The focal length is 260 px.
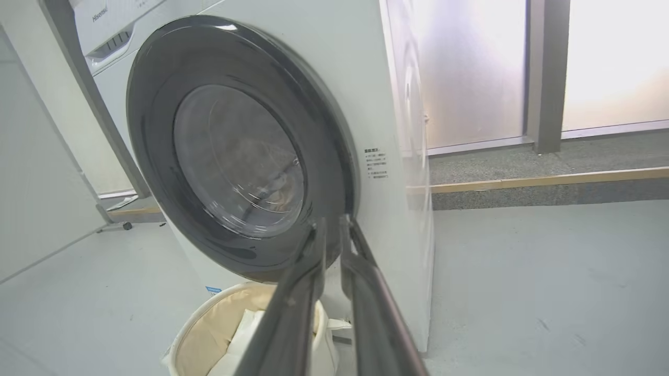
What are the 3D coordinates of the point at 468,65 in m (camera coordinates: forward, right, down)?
(1.102, 0.595, -0.536)

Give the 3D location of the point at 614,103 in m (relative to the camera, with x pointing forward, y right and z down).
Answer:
(1.006, 1.186, -0.353)

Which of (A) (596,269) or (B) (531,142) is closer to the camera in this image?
(A) (596,269)

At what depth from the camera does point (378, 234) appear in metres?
0.430

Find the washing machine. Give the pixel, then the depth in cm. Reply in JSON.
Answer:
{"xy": [366, 94], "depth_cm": 33.8}

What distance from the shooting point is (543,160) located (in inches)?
39.78

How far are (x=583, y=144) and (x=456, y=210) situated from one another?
63.1cm

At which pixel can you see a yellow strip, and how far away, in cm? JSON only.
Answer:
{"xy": [549, 182], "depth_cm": 89.6}

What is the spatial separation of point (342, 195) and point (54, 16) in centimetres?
231.5

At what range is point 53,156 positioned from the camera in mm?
1661

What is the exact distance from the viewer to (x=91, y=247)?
5.431ft

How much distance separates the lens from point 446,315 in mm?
635

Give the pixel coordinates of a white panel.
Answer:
(37, 182)

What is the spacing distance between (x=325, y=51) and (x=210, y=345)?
0.619 m

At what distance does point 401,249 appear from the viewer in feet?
1.397

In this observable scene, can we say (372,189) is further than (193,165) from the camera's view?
No

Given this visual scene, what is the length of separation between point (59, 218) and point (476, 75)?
2.623 metres

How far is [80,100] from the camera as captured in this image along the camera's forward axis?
169.6 cm

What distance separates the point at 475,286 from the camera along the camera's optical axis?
0.695 meters
